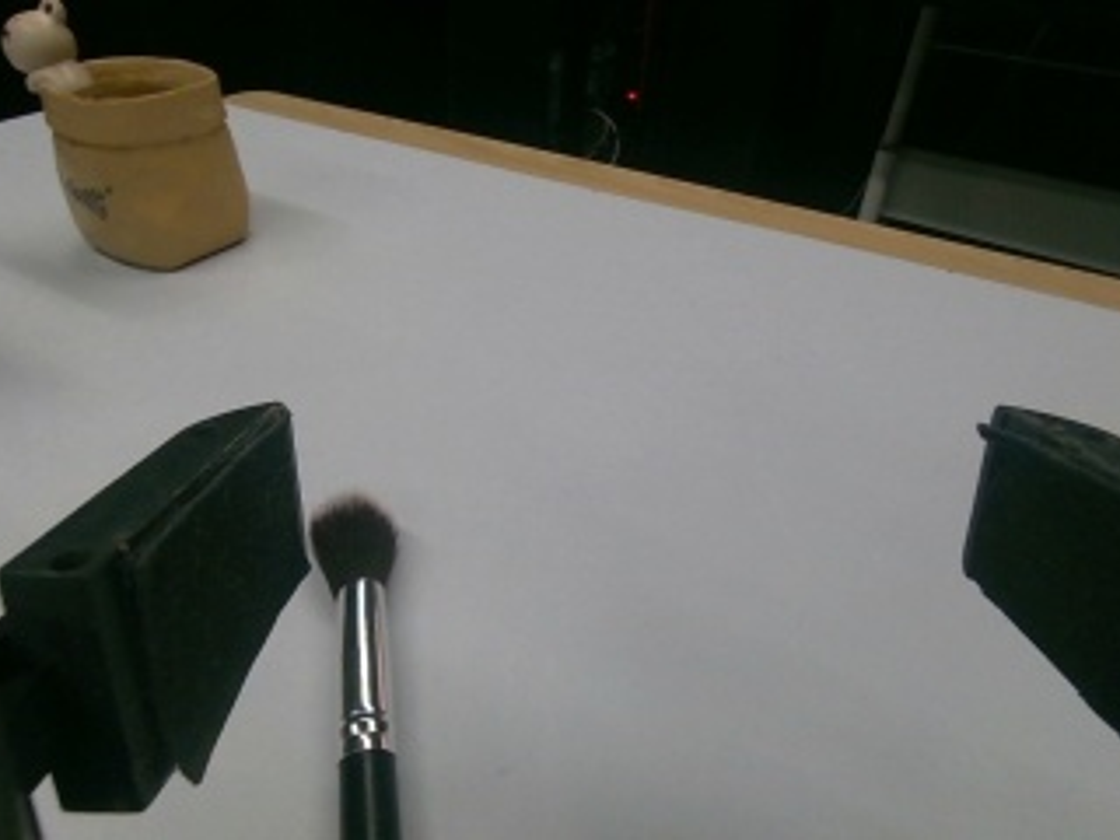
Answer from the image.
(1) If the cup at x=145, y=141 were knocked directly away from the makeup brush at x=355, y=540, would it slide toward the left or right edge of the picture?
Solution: Left.
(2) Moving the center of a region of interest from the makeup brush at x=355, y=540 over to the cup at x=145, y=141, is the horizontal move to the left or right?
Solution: Left.
